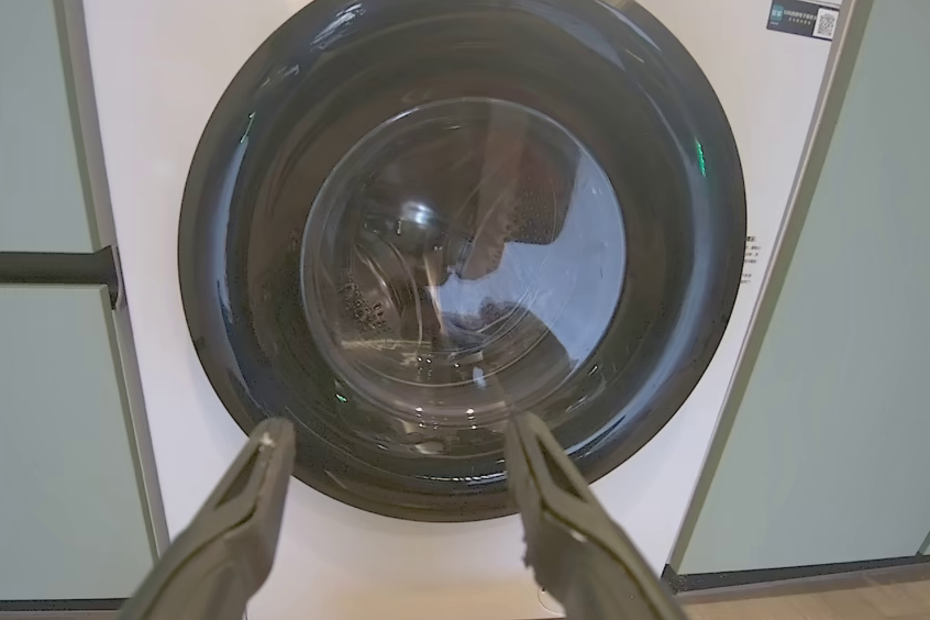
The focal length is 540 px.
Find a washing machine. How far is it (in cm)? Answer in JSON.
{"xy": [452, 177], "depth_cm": 47.1}
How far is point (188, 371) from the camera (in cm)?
49.8
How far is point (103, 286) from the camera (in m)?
0.466
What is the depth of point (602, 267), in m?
0.507
